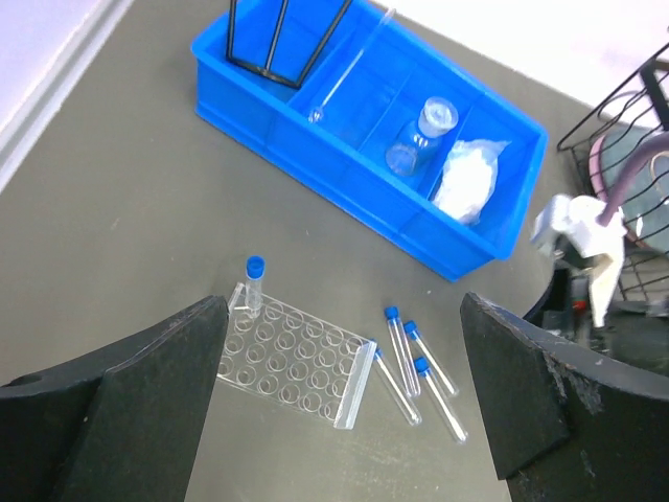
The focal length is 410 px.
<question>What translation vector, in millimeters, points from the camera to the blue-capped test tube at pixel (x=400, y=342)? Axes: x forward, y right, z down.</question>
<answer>[405, 60, 90]</answer>
